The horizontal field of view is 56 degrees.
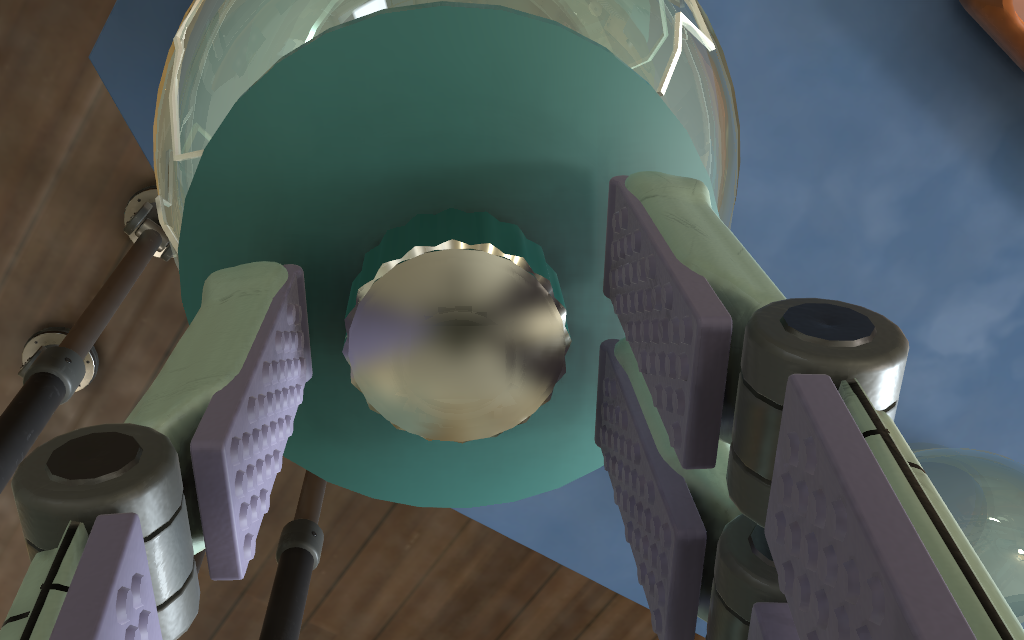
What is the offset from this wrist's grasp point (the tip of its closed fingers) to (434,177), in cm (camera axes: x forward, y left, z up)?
(1.3, 0.4, 2.8)

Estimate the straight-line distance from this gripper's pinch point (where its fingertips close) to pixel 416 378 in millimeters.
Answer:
8

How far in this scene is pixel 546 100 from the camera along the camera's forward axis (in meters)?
0.142

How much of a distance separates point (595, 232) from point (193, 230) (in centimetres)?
6.2

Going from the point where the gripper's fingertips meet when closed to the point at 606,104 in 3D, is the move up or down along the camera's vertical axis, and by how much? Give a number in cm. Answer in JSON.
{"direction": "up", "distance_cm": 3.9}

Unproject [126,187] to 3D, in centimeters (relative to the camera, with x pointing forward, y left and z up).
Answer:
(124.1, 49.2, 16.9)

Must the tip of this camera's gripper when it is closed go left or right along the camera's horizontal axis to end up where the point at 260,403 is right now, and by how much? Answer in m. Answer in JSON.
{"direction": "left", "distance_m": 0.022}

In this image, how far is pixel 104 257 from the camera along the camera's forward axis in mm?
1280

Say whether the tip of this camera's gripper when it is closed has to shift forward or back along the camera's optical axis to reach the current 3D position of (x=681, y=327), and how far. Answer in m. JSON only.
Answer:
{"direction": "back", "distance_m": 0.031}

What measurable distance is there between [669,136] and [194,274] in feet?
0.253

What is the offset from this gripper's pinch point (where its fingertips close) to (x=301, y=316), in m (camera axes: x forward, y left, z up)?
(0.008, 0.022, 0.008)

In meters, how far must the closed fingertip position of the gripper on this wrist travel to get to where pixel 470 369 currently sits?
0.005

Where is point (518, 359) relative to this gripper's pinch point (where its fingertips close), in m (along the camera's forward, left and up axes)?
(0.005, -0.008, 0.002)

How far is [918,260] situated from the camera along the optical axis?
1.352 ft

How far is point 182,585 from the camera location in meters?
0.098

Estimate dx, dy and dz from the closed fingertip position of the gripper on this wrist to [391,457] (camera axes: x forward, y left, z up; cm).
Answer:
(3.5, 1.3, -1.6)

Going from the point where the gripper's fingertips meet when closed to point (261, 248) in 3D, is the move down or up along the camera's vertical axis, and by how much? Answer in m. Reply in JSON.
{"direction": "up", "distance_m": 0.018}

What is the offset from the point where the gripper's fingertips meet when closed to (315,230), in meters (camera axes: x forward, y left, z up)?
(0.016, 0.022, 0.021)

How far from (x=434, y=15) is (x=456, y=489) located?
8.1cm

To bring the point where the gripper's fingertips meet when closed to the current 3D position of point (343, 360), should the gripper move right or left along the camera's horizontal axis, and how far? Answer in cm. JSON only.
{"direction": "left", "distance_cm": 2.0}
